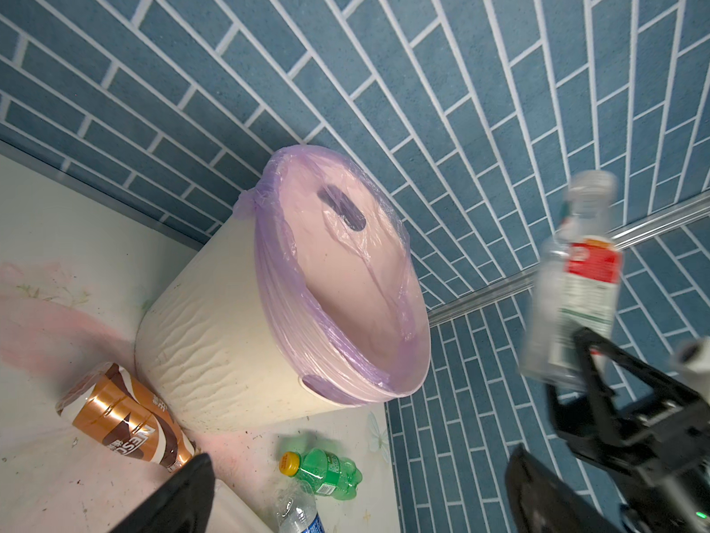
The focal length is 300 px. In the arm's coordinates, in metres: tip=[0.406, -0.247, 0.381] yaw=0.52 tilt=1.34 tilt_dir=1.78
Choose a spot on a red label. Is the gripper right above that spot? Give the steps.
Red label: at (593, 258)
Going straight down, the gripper lands: below the image
Gap right in the image ≈ 0.171 m
Gap up in the image ≈ 0.158 m
Image right, in the arm's axes = (cos(yaw), sin(yaw)) = (cos(0.52), sin(0.52)) = (0.868, 0.497)
Image up, in the arm's axes = (-sin(yaw), cos(yaw)) = (-0.497, 0.868)
Move = gap right · image right + gap up · image up = 0.171 · (0.868, 0.497) + 0.158 · (-0.497, 0.868) = (0.070, 0.222) m
Goal = tip + move = (0.406, -0.247) + (0.070, 0.222) = (0.476, -0.025) m
Length of the move = √(0.070² + 0.222²) = 0.233 m
Lined up (within 0.02 m)? 0.233 ≥ 0.02, so no
